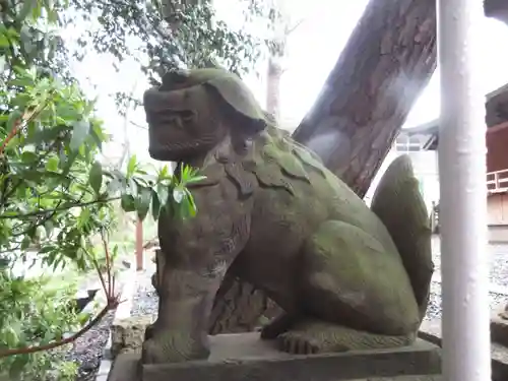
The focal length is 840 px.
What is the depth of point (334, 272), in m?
2.05
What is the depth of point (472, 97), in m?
1.40
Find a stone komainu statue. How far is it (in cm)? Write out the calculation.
Location: (278, 230)
Endpoints: (144, 106), (415, 333)
Size in pixels = √((415 - 144)² + (333 - 106)²) = 354 px
True size ≈ 88.0 cm
Distance = focal length × true size / size in pixels = 840 × 88.0 / 354 = 208.8 cm
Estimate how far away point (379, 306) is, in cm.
205.9
